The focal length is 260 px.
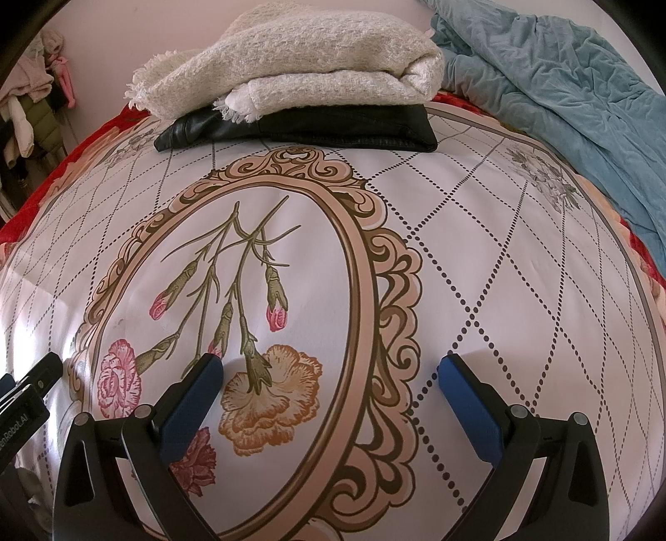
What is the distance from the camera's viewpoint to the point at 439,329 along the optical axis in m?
0.12

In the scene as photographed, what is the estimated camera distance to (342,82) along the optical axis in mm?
165

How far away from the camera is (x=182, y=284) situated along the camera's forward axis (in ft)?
0.43

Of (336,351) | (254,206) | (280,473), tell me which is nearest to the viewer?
(280,473)

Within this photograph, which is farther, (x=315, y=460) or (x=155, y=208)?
(x=155, y=208)

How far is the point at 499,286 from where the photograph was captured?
134 millimetres

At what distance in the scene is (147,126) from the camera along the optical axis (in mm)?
351

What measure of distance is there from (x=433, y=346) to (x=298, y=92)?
21.1cm

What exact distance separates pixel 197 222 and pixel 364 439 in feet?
0.56

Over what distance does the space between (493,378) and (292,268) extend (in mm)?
120

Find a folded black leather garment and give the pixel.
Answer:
[316,129]

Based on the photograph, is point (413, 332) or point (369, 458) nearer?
point (369, 458)

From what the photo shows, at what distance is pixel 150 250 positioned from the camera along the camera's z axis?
0.15 m

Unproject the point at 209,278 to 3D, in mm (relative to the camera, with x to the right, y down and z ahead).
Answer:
(-72, -1, 133)

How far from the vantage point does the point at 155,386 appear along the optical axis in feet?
0.31

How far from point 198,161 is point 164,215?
9.2 cm

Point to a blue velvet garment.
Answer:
(553, 96)

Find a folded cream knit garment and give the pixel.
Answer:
[291,71]

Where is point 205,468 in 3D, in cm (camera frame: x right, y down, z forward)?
(-5.3, 7.5, 7.2)

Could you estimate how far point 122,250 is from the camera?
0.15m
